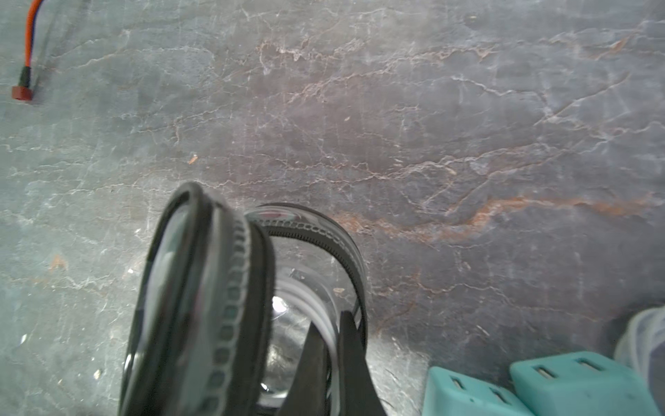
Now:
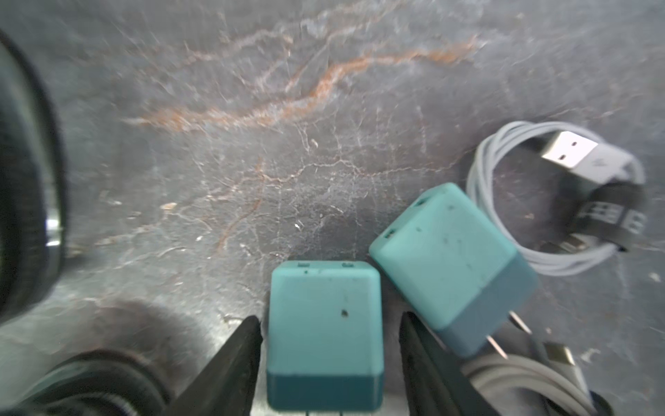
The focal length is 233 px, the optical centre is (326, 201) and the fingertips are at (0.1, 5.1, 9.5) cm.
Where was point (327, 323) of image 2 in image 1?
out of view
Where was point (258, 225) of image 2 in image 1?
[409, 325]
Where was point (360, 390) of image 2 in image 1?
out of view
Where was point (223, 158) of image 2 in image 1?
[386, 262]
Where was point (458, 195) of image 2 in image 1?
[641, 388]
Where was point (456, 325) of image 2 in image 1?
out of view
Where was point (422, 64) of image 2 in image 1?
[585, 213]
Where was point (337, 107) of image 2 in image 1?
[492, 238]
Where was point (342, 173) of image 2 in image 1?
[491, 299]
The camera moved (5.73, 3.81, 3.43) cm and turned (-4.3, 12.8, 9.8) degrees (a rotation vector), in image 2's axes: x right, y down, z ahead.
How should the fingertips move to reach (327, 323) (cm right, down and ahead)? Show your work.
In image 1: out of view, so can't triangulate
Estimated depth ≈ 8.1 cm
Right of the camera ≈ 0.0 cm
Down from the camera ≈ 3.9 cm
Offset = (right, down, depth) - fingertips = (0.0, 3.9, 8.1) - (0.1, 5.1, 9.5) = (-0.1, -1.2, -1.4) cm
Would closing now pinch that exact spot? maybe
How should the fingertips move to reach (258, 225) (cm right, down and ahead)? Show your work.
In image 1: (409, 325)
Lens distortion: small
Without the rotation = (409, 325) rotated by (4.3, -12.8, -9.8) degrees = (369, 287)
Shift in x = 369 - 258 = 111 px
Pixels from centre = 369 - 326 = 43 px
Depth = (focal length · move right - pixels from centre · move ahead) / shift = (233 · 5.73 - 43 · 3.43) / 111 = (1335.09 - 147.49) / 111 = 1187.6 / 111 = 10.7 cm
Right of the camera = (x - centre x) · depth / focal length = (258 - 326) · 10.7 / 233 = -3.1 cm
Down from the camera = (y - centre y) · depth / focal length = (225 - 201) · 10.7 / 233 = 1.1 cm
Offset = (right, down, depth) - fingertips = (-3.1, 1.1, 10.7) - (0.1, 5.1, 9.5) = (-3.2, -4.0, 1.2) cm
Would closing now pinch that exact spot? no
